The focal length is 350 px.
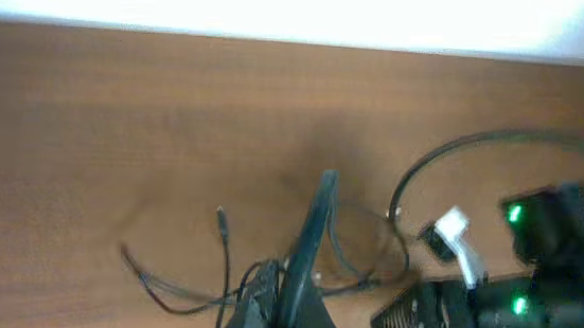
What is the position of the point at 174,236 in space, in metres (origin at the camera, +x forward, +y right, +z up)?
(0.423, -0.144, -0.089)

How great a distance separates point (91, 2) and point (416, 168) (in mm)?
546

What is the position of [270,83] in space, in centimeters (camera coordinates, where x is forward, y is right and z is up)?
(54.4, -3.4, 12.9)

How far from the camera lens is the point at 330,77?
1.875ft

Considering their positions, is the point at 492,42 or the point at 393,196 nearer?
the point at 393,196

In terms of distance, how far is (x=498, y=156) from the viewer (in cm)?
57.8

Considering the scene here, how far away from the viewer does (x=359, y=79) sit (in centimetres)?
58.3

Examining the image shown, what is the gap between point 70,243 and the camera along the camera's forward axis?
1.299 ft

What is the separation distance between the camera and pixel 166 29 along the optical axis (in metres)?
0.55

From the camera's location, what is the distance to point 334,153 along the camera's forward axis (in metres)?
0.51

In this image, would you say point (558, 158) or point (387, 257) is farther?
point (558, 158)

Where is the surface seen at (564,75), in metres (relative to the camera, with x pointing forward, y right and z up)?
(0.700, 0.563, 0.183)

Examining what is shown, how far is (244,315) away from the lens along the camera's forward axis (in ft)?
0.21

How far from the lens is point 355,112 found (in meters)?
0.55

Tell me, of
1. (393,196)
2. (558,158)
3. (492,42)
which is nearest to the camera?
(393,196)

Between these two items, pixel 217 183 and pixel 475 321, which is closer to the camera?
pixel 475 321

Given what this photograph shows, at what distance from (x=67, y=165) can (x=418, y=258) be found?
477 mm

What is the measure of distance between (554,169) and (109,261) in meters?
0.70

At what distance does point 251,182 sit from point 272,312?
1.339 ft

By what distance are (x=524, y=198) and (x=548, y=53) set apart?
1.884 ft

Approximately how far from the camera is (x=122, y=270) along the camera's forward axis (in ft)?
1.30

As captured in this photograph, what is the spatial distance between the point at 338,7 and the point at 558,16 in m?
0.41

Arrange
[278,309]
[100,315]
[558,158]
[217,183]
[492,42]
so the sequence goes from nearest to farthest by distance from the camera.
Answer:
[278,309], [100,315], [217,183], [558,158], [492,42]
